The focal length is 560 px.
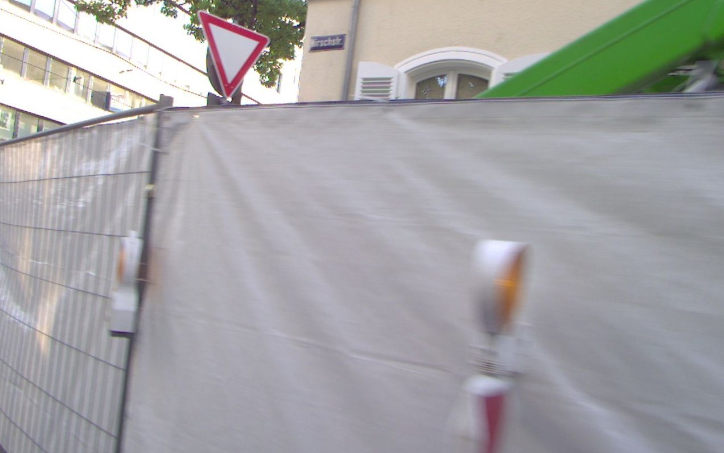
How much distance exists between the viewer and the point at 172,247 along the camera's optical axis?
6.72ft

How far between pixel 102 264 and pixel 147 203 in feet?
1.42

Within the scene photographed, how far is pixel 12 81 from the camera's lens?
26546 mm

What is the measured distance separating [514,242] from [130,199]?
1.72 m

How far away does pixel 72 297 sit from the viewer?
2.64 meters

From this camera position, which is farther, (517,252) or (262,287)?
(262,287)

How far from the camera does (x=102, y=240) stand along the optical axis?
8.29ft

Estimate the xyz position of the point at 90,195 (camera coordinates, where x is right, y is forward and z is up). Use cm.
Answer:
(-129, 261, 14)

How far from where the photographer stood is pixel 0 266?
3709 millimetres

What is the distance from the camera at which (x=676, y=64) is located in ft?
4.29

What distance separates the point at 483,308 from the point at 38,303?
8.56 feet

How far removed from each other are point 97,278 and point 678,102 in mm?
2290

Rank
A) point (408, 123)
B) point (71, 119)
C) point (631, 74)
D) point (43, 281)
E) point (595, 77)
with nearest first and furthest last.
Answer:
point (631, 74)
point (595, 77)
point (408, 123)
point (43, 281)
point (71, 119)

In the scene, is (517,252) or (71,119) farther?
(71,119)

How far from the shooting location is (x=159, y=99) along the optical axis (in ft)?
6.92

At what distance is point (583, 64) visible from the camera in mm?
1395

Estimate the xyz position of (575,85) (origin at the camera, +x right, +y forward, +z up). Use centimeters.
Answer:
(51, 140, 32)

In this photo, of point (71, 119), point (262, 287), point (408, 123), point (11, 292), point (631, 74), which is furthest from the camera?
point (71, 119)

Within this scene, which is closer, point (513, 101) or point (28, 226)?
point (513, 101)

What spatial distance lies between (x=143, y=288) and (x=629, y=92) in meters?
1.68

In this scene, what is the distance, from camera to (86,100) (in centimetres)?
3047

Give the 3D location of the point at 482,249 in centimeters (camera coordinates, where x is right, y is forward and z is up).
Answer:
(27, 130, -5)

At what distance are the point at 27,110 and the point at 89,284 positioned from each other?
29669 millimetres
